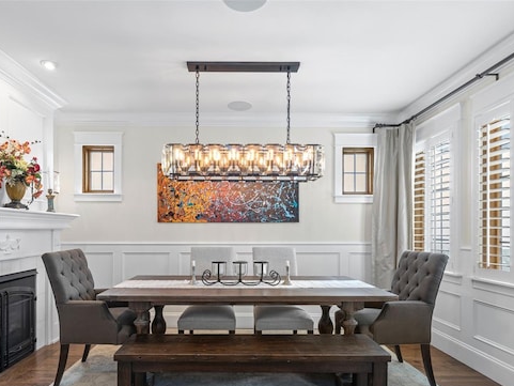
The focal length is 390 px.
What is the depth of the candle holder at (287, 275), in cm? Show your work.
Opposite edges: (288, 261), (285, 285)
Actual size ≈ 21.3 cm
Apparent size = √((288 − 285)² + (285 − 261)²) = 24 px
Distance = focal length × actual size / apparent size = 390 × 21.3 / 24 = 346.1 cm
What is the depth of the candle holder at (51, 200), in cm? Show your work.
Opposite edges: (51, 188), (49, 212)
Actual size ≈ 24.5 cm
Apparent size = √((51 − 49)² + (212 − 188)²) = 24 px
Distance = focal length × actual size / apparent size = 390 × 24.5 / 24 = 398.1 cm
